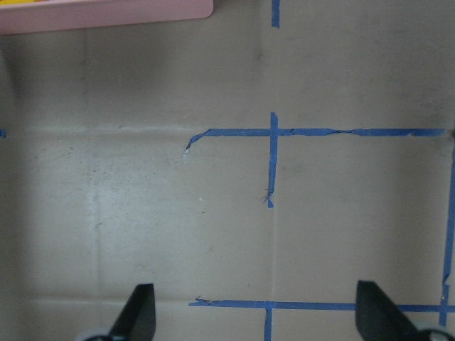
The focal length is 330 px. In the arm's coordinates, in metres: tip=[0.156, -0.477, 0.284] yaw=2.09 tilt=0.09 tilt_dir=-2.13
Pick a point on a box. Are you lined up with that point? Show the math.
Box: pixel (106, 14)
Spot straight below the gripper: (248, 208)
Gap right in the image ≈ -0.160 m
Gap up in the image ≈ 0.236 m
Image right, in the arm's axes = (cos(yaw), sin(yaw)) = (cos(2.09), sin(2.09)) = (-0.496, 0.868)
Image up, in the arm's axes = (-sin(yaw), cos(yaw)) = (-0.868, -0.496)
Move = gap right × image right + gap up × image up = -0.160 × (-0.496, 0.868) + 0.236 × (-0.868, -0.496) = (-0.125, -0.256) m
New position = tip + move = (0.156, -0.477) + (-0.125, -0.256) = (0.031, -0.733) m
Distance to move = √((-0.125)² + (-0.256)²) = 0.285 m
Lined up (within 0.02 m)? 0.285 ≥ 0.02, so no
